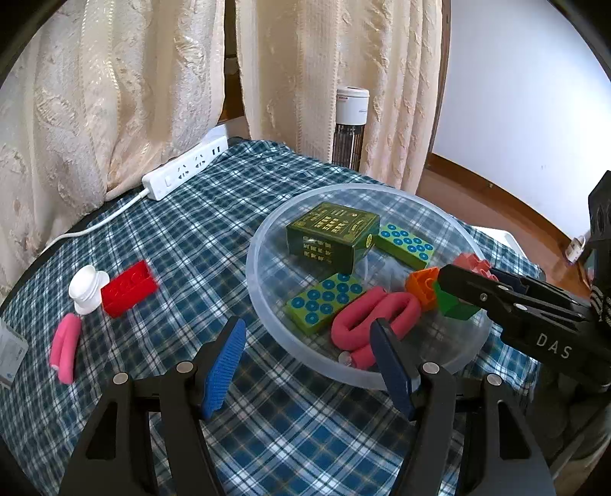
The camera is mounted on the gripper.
Which of point (202,367) and point (438,119) is at the front, depth-wise?
(1) point (202,367) (2) point (438,119)
1
Judge whether point (327,151) lies more than 30 cm away from the camera.
(1) No (2) Yes
2
Which of these two is further from the camera: point (293,230), point (390,215)?
(1) point (390,215) (2) point (293,230)
1
Point (434,106) to point (327,151), how far?
(1) 99 cm (2) 204 cm (3) 142 cm (4) 293 cm
1
How far back from the lens is point (434,106)?
(1) 96 cm (2) 51 cm
1
dist point (293,230) to point (202,367)?
(1) 15 cm (2) 10 cm (3) 21 cm (4) 29 cm
1
